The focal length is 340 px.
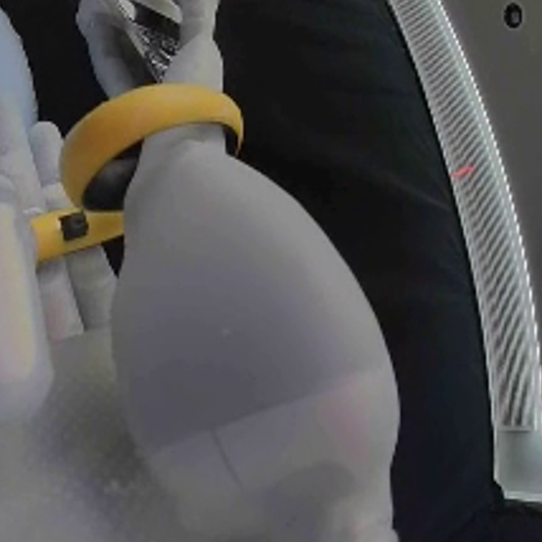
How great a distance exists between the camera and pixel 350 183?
1122 mm

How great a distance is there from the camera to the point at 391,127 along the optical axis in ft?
4.239

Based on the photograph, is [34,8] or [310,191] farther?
[310,191]

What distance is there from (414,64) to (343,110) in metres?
0.616

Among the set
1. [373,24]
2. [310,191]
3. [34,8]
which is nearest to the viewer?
[34,8]

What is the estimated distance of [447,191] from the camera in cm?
143.0

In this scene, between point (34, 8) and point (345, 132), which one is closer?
point (34, 8)

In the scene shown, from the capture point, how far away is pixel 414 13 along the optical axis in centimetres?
138.5

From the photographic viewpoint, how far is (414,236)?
1.274 m

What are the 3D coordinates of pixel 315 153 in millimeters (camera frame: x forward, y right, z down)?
(1049, 144, -282)

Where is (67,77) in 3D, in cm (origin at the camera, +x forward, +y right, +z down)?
(63.0, -46.0, -35.2)

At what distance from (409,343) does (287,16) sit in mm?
989

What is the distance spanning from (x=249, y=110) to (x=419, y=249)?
772 mm

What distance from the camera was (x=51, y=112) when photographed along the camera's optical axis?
0.601m

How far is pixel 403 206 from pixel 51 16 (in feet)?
4.113

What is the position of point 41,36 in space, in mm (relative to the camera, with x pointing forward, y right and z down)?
(595, -530, -439)

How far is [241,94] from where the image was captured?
91.8 centimetres

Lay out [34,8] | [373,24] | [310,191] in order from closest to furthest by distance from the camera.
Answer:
[34,8] → [310,191] → [373,24]

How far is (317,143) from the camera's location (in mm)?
1061

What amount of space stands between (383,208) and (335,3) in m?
0.687

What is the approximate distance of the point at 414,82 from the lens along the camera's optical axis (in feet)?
4.744

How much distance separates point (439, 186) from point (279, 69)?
2.713 ft
